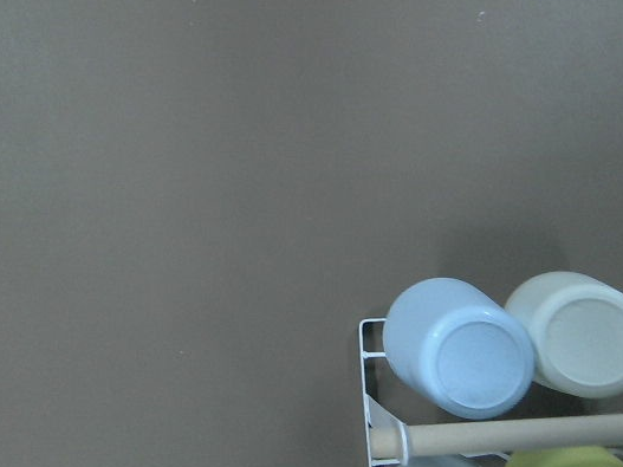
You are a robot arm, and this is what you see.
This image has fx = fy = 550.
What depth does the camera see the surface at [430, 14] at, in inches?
About 19.1 in.
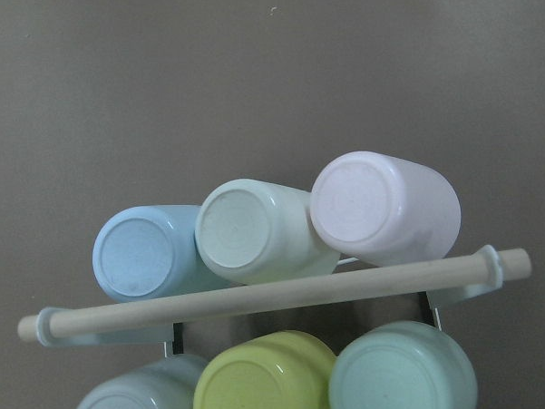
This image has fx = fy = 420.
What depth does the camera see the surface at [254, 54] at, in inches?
About 15.2 in.
